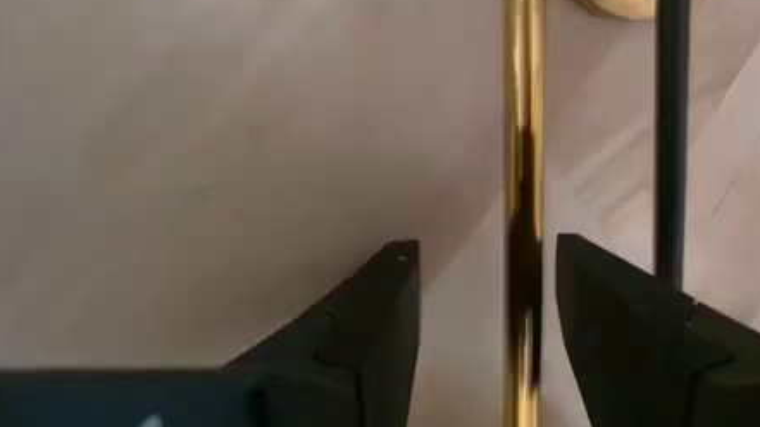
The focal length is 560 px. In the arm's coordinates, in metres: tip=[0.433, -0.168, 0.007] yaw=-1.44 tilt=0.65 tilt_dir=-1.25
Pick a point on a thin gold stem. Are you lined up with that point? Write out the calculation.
Thin gold stem: pixel (526, 109)
Going straight down, the gripper lands at: (492, 262)
Gap right in the picture ≈ 0.002 m
Gap up in the picture ≈ 0.030 m
Picture right, in the arm's axes = (cos(yaw), sin(yaw)) = (cos(-1.44), sin(-1.44)) = (0.130, -0.991)
Picture up, in the arm's axes = (-sin(yaw), cos(yaw)) = (0.991, 0.130)
Move = gap right * picture right + gap up * picture up = 0.002 * (0.130, -0.991) + 0.030 * (0.991, 0.130) = (0.030, 0.002) m
Goal = tip + move = (0.433, -0.168) + (0.030, 0.002) = (0.463, -0.166) m
Distance to move = sqrt(0.030^2 + 0.002^2) = 0.030 m
Lined up (within 0.02 m)? 0.030 >= 0.02, so no
